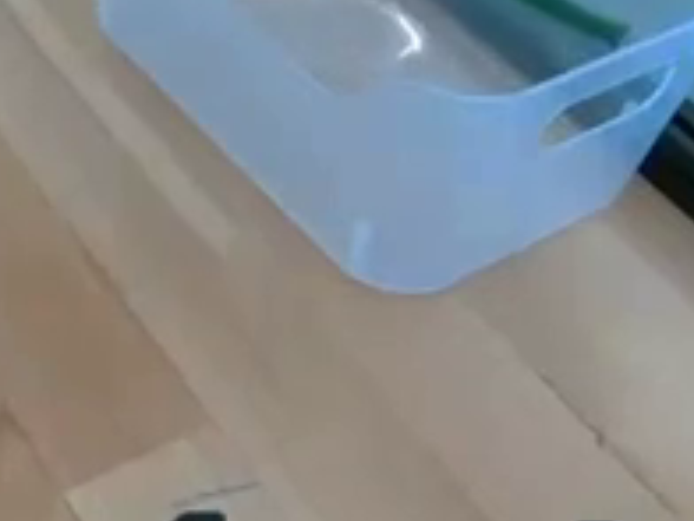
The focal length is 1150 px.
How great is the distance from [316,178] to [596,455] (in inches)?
4.48

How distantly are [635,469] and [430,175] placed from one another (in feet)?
0.329

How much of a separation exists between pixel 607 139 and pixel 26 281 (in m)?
0.178

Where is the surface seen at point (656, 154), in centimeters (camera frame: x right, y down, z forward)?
(10.6, -3.6, 41.0)

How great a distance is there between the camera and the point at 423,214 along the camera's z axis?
0.330 m

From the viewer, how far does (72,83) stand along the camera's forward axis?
0.398 meters

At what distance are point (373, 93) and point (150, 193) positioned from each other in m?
0.095

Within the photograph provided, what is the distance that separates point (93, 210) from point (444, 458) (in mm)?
132

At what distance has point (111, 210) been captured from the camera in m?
0.357

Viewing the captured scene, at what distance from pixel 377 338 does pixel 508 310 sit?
0.045 metres

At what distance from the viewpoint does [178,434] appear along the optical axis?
0.992 ft

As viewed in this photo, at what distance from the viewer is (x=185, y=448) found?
0.984ft

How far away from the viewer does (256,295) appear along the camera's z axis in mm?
344

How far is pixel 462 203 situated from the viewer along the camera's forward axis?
33.0 centimetres

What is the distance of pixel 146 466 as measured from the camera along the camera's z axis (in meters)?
0.293

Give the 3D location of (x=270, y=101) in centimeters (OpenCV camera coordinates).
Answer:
(-2.3, -4.6, 34.7)

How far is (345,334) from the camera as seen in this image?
33.9cm

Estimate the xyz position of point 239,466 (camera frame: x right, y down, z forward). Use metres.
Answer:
(-0.029, 0.054, 0.299)
